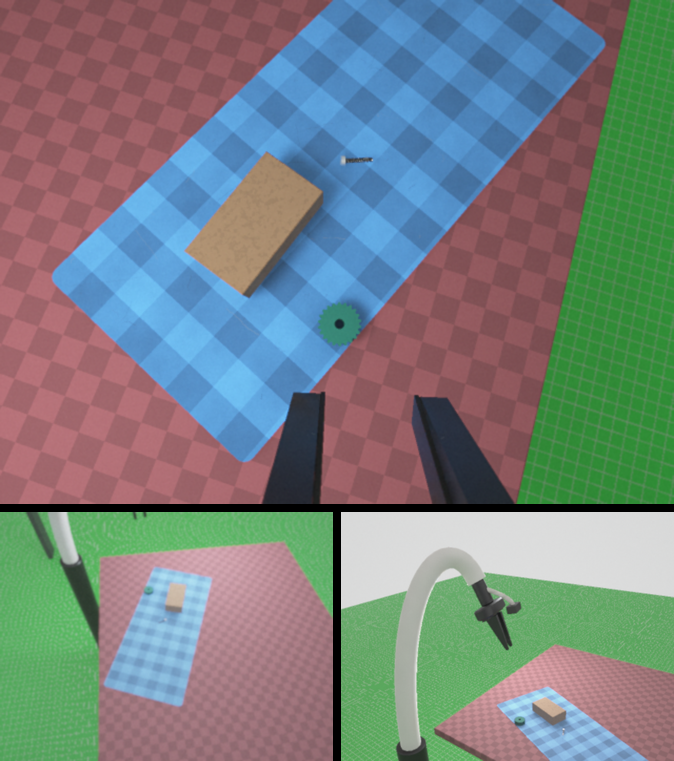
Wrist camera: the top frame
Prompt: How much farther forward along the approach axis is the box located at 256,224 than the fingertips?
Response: The box located at 256,224 is 26.2 cm ahead.

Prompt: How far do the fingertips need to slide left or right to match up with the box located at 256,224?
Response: Probably 7.5 cm left.

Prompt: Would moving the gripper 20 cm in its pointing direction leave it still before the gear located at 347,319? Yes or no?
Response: yes

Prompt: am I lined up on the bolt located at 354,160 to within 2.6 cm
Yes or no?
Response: no

